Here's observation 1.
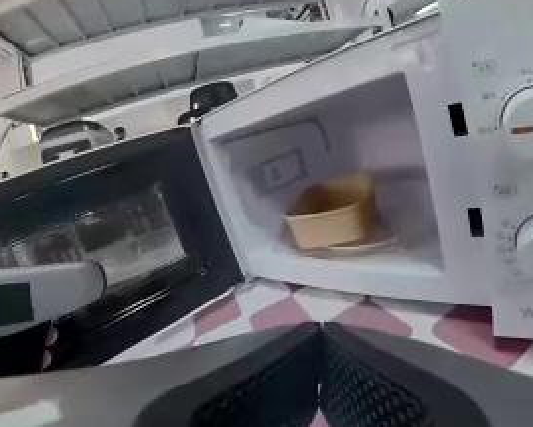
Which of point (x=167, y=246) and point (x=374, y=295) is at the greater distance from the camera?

Point (x=167, y=246) is more distant.

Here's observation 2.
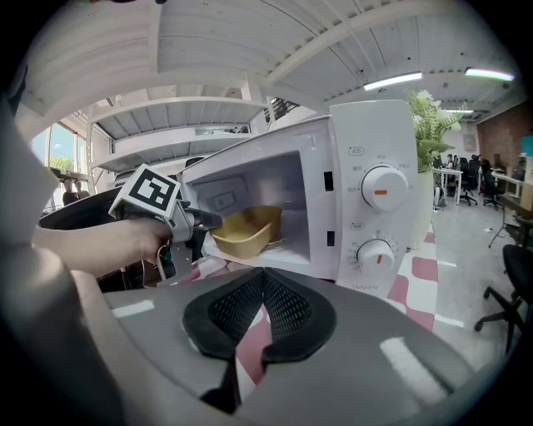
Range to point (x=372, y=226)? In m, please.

Somewhere near 0.105 m.

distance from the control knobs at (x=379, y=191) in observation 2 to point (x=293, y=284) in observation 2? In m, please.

Around 0.101 m, point to point.

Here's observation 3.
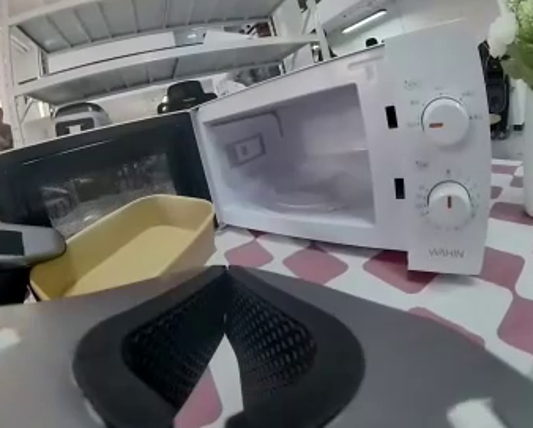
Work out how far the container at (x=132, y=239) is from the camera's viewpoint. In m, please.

0.243 m or so.

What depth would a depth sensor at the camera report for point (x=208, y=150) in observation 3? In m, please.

Looks like 0.419 m.

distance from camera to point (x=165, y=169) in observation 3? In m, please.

Roughly 0.390 m.

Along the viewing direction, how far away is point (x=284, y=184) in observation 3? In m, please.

Roughly 0.546 m from the viewpoint.

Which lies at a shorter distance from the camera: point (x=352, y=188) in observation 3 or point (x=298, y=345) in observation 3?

The nearer one is point (x=298, y=345) in observation 3.

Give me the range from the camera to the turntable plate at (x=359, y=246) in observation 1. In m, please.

That's 0.331 m.

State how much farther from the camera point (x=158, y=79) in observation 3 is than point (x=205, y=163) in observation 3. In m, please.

It's 0.958 m farther away.

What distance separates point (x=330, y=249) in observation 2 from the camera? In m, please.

0.165 m.

